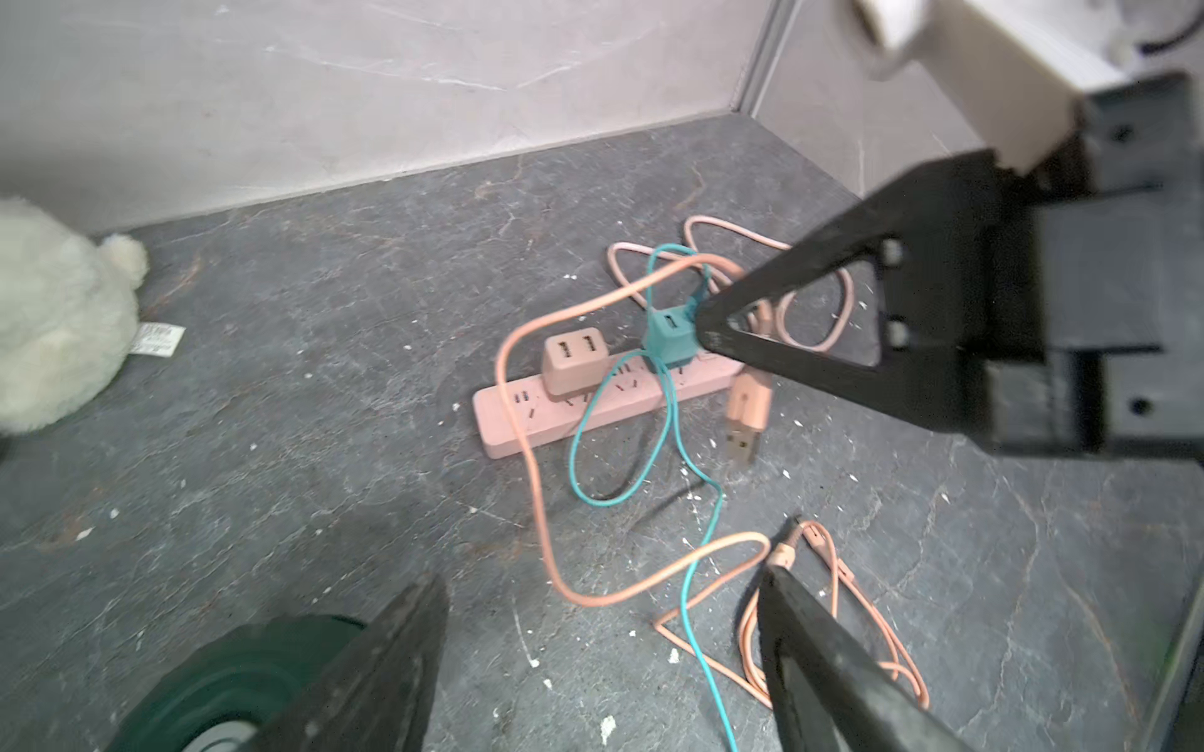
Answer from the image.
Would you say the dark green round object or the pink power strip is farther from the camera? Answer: pink power strip
